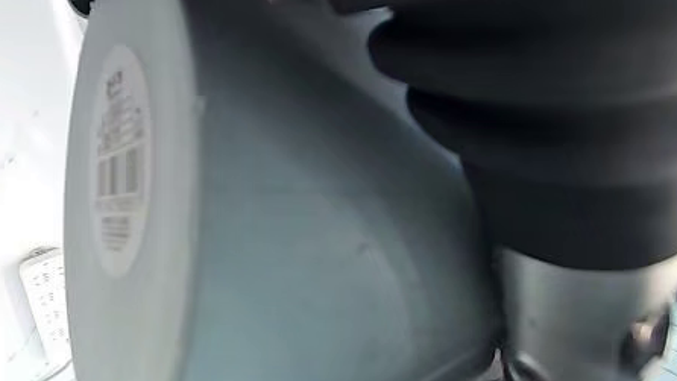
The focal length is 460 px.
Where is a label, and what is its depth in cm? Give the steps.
Position in the image: (122, 120)
Edges: (121, 46), (121, 275)
Span in pixels = 275 − 46 = 229 px
True span ≈ 4.0 cm
Distance = focal length × true span / span in pixels = 460 × 4.0 / 229 = 8.0 cm
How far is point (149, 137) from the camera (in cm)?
7.0
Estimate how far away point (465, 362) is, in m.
0.081
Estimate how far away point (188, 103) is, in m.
0.062
